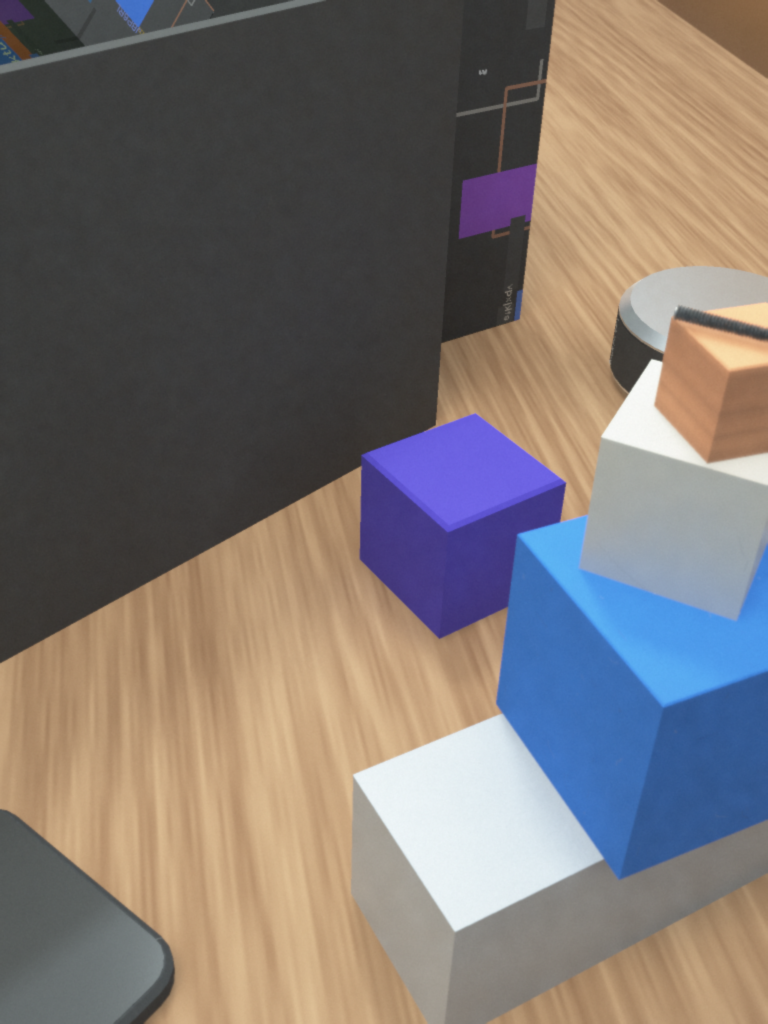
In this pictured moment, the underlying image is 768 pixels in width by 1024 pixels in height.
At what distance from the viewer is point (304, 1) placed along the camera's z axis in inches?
12.73

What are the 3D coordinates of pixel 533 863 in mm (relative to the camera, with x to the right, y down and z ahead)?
(32, 75, 247)

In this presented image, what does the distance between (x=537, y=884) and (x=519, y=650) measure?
0.167 feet

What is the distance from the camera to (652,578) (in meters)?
0.23

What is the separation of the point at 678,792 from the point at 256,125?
214 mm

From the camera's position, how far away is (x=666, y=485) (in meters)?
0.22

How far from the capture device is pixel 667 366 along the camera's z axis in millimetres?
221

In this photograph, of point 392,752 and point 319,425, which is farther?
point 319,425

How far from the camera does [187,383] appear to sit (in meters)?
0.35

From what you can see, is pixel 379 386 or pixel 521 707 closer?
pixel 521 707

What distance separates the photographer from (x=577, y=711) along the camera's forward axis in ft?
0.80

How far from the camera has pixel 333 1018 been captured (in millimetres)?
267

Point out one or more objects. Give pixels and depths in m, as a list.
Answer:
- block [636,702]: 0.220 m
- cube [717,386]: 0.206 m

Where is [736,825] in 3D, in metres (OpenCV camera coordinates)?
(0.077, 0.069, 0.252)

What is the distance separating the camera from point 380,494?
366 mm

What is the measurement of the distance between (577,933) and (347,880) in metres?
0.06

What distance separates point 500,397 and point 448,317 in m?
0.05

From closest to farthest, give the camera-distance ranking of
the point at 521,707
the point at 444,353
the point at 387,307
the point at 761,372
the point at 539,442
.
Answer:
the point at 761,372 < the point at 521,707 < the point at 387,307 < the point at 539,442 < the point at 444,353
